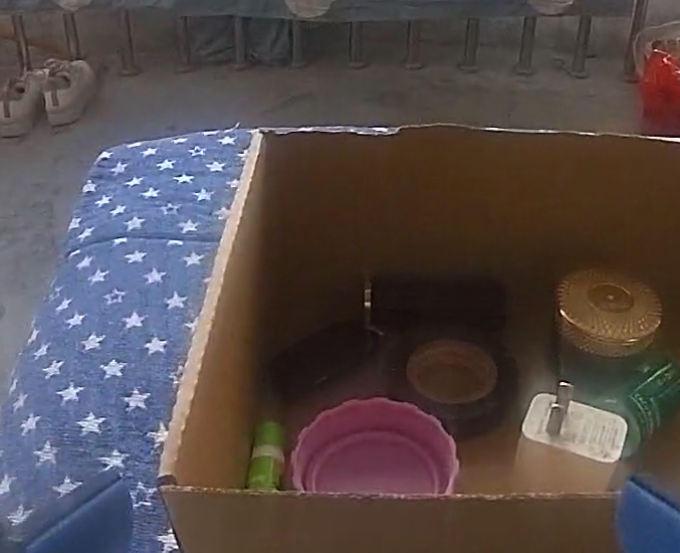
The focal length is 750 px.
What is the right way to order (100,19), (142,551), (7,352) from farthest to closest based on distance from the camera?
(100,19), (7,352), (142,551)

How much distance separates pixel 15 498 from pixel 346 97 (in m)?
1.52

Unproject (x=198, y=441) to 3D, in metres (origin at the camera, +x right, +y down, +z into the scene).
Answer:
(-0.047, 0.054, 0.242)

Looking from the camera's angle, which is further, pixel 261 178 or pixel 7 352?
pixel 7 352

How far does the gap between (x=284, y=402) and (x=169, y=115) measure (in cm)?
146.1

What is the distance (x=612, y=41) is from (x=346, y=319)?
1.73 metres

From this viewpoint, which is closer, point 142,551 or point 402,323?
point 142,551

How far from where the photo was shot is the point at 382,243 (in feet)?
1.25

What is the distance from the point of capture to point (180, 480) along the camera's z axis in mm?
219

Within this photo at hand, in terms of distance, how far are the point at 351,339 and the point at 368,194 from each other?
0.250 ft

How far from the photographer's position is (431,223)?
37.4cm

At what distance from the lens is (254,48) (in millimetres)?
1868

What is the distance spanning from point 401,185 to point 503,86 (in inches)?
60.44

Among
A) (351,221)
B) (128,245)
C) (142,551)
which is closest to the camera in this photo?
(142,551)

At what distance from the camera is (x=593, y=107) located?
1703 millimetres

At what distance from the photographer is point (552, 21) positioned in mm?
1799

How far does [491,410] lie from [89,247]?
0.927 feet

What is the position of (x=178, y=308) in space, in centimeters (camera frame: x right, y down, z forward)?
(-9.3, 1.8, 42.4)

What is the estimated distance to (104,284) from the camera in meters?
0.45

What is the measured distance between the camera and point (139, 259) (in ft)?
1.51

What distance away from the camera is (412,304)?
1.283ft

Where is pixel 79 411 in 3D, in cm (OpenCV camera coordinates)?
(-13.4, 6.8, 36.4)

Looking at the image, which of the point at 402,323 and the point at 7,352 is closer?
the point at 402,323
